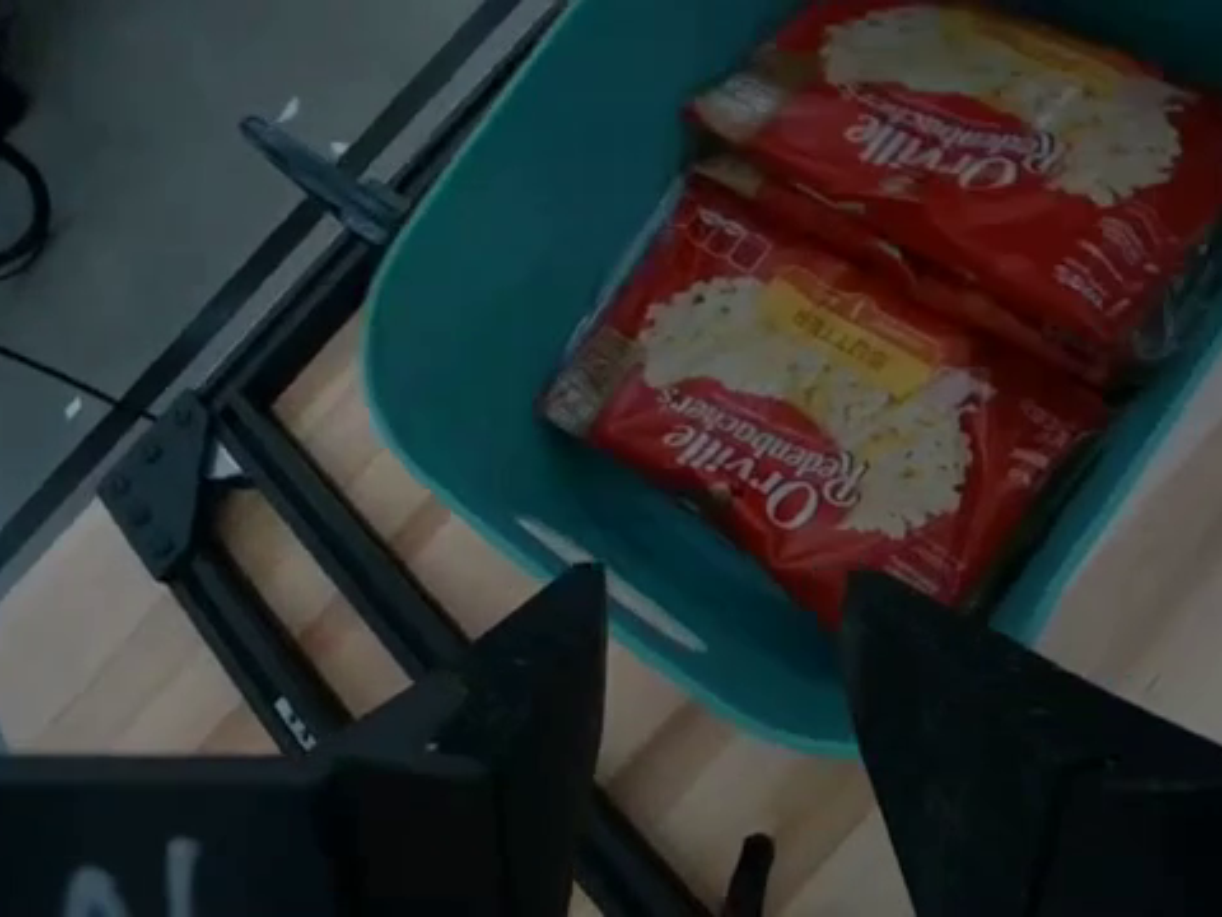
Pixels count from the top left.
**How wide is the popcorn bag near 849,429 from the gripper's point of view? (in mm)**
About 93 millimeters, judging by the image.

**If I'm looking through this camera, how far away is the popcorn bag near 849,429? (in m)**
The camera is 0.255 meters from the popcorn bag near 849,429.

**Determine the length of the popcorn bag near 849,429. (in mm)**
I'd guess 149 millimeters.

